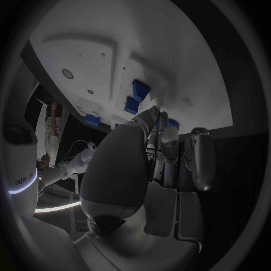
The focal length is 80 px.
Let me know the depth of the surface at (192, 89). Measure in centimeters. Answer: The camera is 8 cm from the surface at (192, 89).
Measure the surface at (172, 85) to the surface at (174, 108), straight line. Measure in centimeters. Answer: Somewhere around 5 cm.
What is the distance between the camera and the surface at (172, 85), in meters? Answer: That's 0.09 m.
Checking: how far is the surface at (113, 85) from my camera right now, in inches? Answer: The depth is 5 in.
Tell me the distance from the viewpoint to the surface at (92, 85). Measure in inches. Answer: About 4 in from the camera.
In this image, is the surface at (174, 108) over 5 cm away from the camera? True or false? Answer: true
